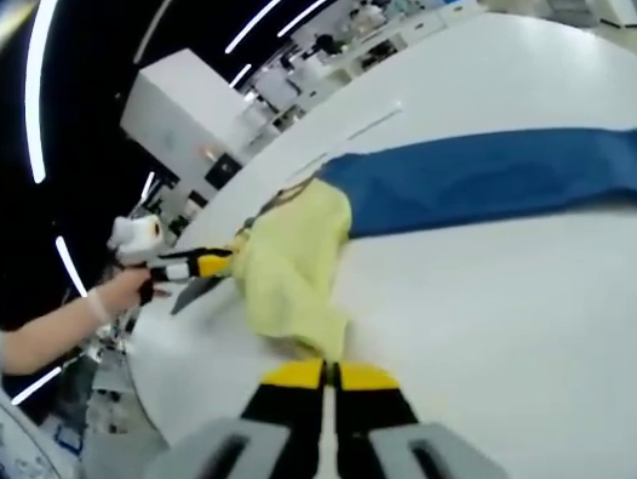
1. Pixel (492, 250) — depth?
approximately 5.3in
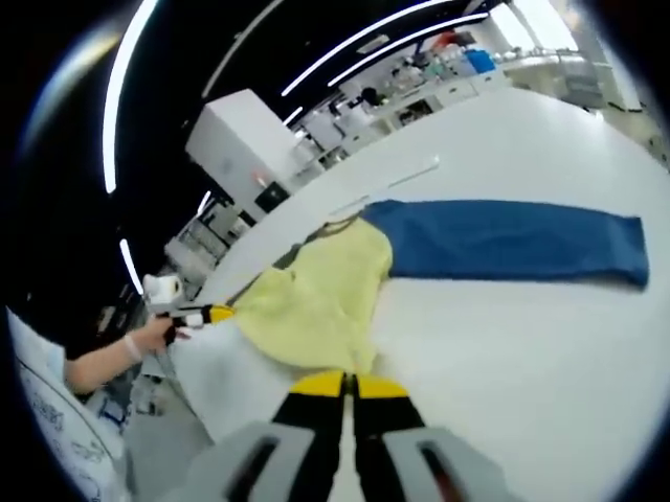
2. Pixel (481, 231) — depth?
approximately 7.9in
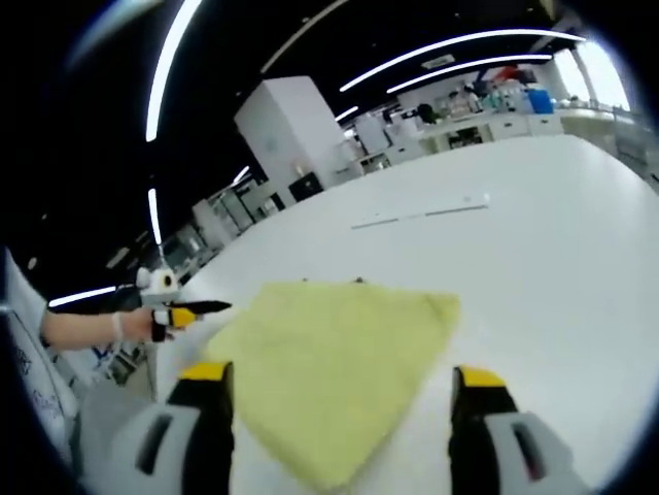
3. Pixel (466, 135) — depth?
approximately 131.5in
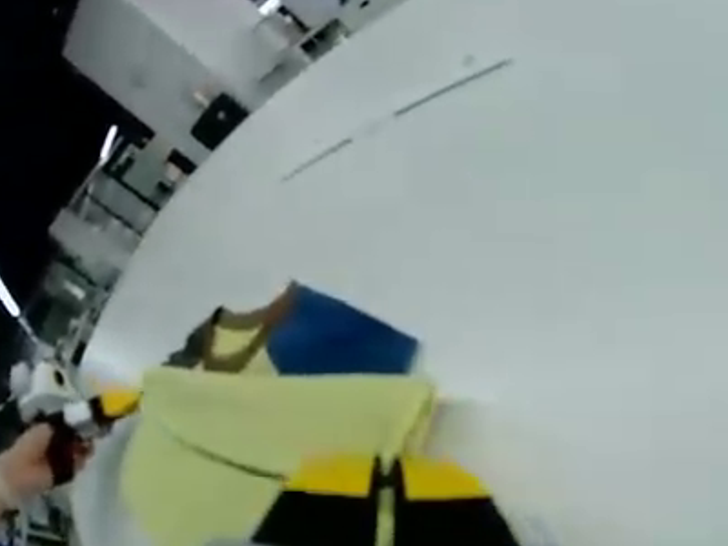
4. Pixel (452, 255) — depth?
approximately 7.2in
